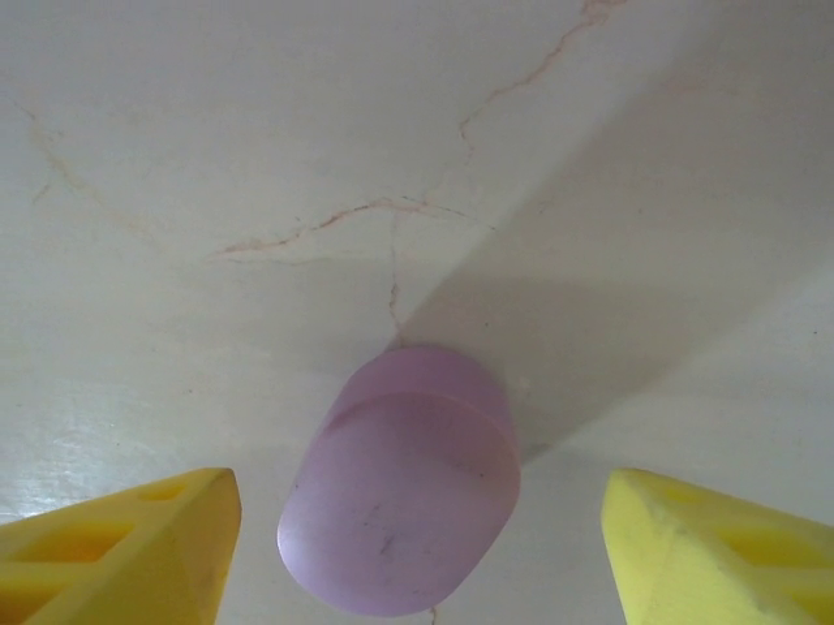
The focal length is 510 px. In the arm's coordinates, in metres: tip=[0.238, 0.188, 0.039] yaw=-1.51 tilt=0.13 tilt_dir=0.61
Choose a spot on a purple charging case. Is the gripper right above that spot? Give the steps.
Purple charging case: at (404, 501)
Spot straight below the gripper: (421, 495)
Error right in the picture ≈ -0.002 m
Error up in the picture ≈ 0.014 m
Picture right, in the arm's axes = (cos(yaw), sin(yaw)) = (cos(-1.51), sin(-1.51)) = (0.061, -0.998)
Picture up, in the arm's axes = (-sin(yaw), cos(yaw)) = (0.998, 0.061)
Move = error right × picture right + error up × picture up = -0.002 × (0.061, -0.998) + 0.014 × (0.998, 0.061) = (0.014, 0.003) m
Target = tip + move = (0.238, 0.188) + (0.014, 0.003) = (0.252, 0.191) m
Distance to move = √(0.014² + 0.003²) = 0.014 m
Lined up (within 0.02 m)? 0.014 < 0.02, so yes
